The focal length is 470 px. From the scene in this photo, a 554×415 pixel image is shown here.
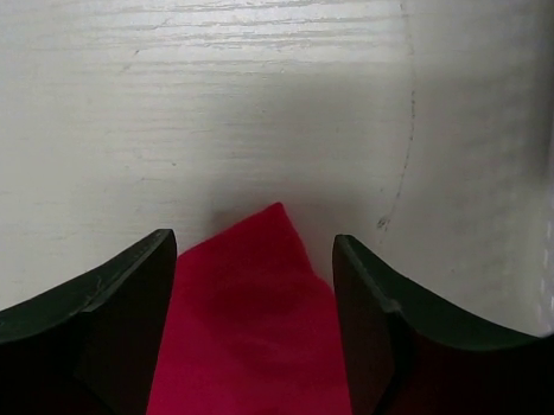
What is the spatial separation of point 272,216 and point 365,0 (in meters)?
0.086

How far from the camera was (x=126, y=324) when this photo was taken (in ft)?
0.341

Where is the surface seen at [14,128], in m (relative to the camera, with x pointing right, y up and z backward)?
(-0.101, 0.030, -0.176)

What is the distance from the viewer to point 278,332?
7.46 inches

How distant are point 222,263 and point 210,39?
8.5 centimetres

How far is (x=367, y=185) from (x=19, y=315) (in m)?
0.129

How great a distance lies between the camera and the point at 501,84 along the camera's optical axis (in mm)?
167

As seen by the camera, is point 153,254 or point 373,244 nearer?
point 153,254

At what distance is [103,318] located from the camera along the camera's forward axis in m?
0.089

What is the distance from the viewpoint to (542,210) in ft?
0.582

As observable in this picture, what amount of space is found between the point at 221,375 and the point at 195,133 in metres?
0.102

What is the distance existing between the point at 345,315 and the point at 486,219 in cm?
8.4

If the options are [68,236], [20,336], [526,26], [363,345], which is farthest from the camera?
[68,236]

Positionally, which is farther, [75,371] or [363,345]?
[363,345]

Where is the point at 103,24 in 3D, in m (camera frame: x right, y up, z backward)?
(-0.063, 0.067, -0.165)

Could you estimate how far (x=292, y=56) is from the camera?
0.549ft

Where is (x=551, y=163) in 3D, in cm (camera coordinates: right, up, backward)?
(10.2, 1.7, -17.2)

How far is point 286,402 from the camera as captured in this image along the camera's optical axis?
199mm

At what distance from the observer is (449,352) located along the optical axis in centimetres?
5.7

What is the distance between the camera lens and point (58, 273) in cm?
19.2

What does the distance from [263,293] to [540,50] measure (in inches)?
5.31

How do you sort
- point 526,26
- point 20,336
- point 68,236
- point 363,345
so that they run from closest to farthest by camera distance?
point 20,336 < point 363,345 < point 526,26 < point 68,236

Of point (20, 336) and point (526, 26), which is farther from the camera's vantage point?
point (526, 26)
